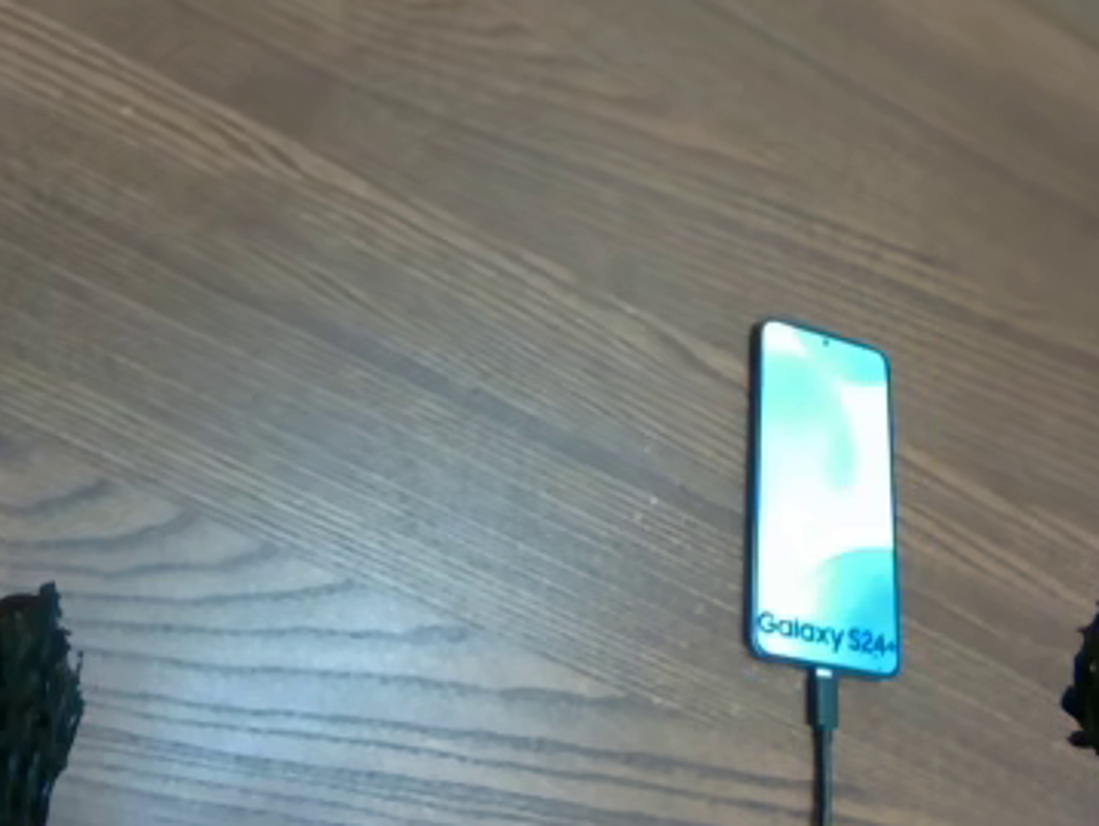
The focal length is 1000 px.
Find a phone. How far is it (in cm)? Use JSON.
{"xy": [824, 406], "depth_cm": 47.3}
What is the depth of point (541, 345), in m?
0.44
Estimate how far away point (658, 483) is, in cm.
43.3
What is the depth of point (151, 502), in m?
0.35
